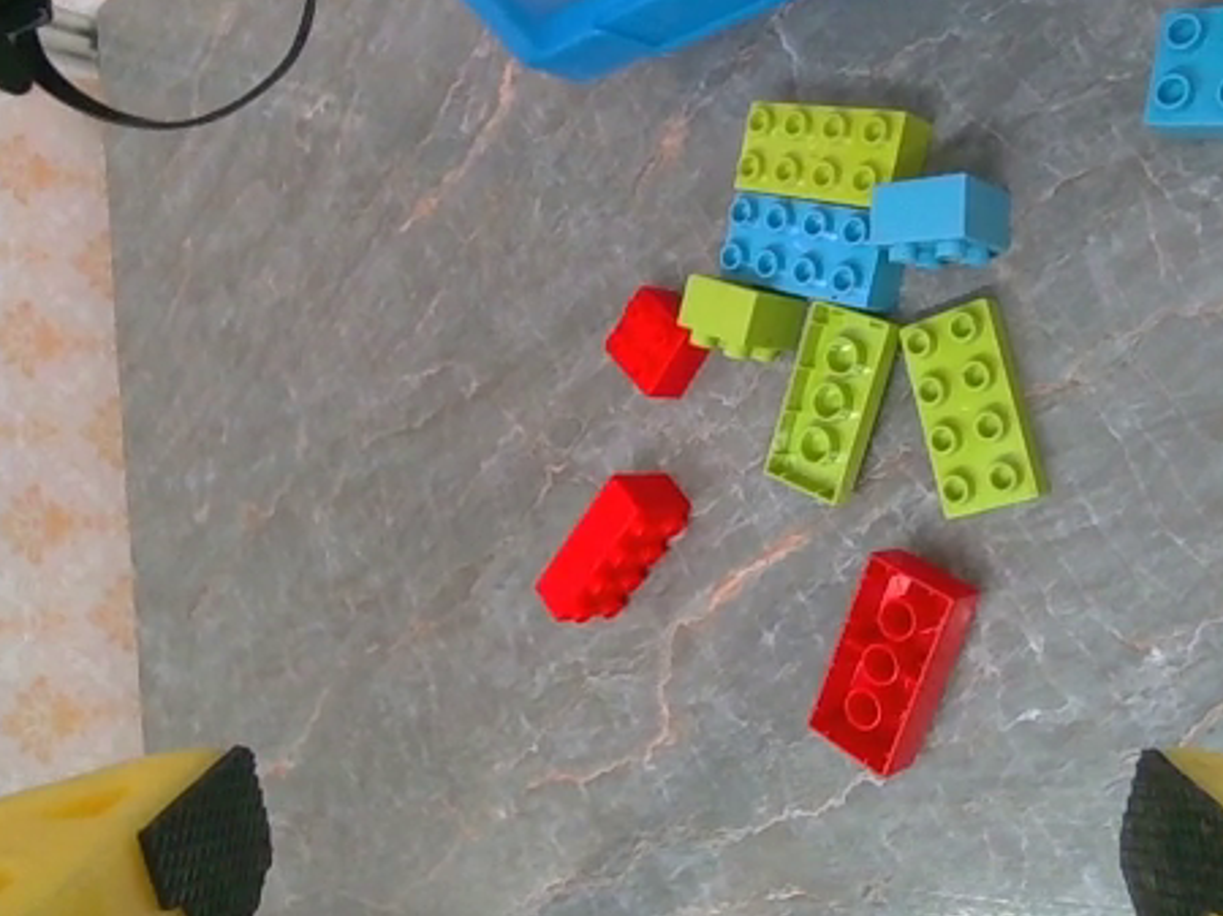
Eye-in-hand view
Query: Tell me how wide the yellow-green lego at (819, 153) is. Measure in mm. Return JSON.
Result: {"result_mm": 30}
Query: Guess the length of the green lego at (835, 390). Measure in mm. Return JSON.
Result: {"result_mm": 64}
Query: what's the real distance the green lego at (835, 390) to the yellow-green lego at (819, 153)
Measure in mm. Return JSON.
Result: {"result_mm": 80}
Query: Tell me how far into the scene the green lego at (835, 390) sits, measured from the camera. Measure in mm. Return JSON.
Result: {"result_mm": 360}
